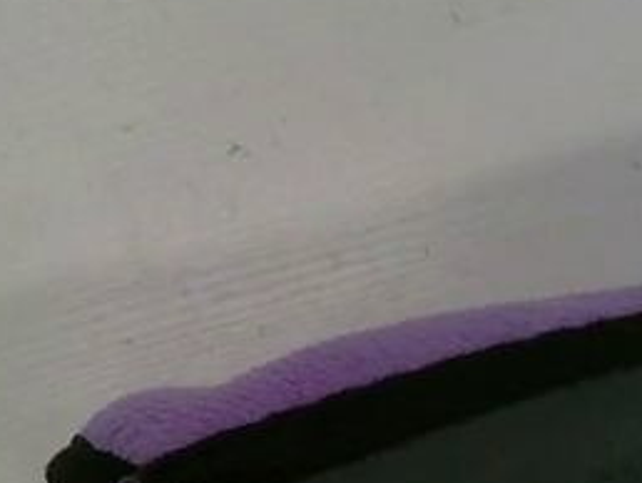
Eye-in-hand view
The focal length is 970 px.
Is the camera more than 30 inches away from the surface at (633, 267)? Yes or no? no
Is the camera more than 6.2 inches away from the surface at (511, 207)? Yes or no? yes
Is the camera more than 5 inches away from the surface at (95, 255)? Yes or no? yes
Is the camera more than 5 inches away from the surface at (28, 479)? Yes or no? yes
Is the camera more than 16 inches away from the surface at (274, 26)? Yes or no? no
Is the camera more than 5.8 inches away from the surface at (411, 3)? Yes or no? yes
